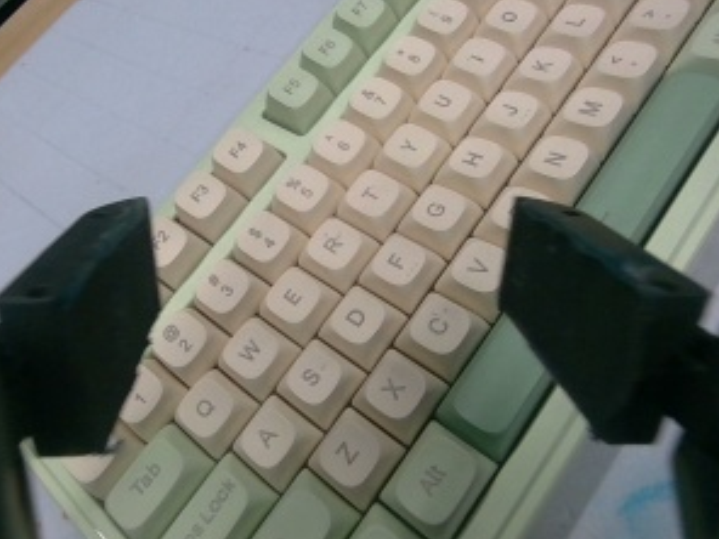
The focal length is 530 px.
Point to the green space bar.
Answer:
(627, 168)

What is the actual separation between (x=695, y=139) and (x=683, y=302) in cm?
12.7

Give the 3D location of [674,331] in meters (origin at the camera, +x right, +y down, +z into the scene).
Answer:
(0.046, 0.009, 0.082)

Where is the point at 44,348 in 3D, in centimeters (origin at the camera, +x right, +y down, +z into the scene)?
(-4.7, 1.2, 7.3)

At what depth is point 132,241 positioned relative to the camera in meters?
0.097

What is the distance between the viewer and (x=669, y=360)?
0.084 metres

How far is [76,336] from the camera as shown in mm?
76

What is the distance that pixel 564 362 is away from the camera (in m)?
0.100

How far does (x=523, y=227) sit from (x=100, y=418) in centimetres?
9.0

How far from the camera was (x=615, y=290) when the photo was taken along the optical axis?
0.285 ft

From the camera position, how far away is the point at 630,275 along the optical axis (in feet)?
0.278

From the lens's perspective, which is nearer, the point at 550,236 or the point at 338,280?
the point at 550,236

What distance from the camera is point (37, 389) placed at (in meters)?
0.076

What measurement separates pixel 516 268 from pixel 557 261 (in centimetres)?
1.9

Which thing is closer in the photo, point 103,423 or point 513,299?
point 103,423

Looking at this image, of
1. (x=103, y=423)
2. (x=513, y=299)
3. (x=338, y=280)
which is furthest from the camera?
(x=338, y=280)

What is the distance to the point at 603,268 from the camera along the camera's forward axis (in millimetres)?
90

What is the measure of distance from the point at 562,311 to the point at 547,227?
1.6 centimetres
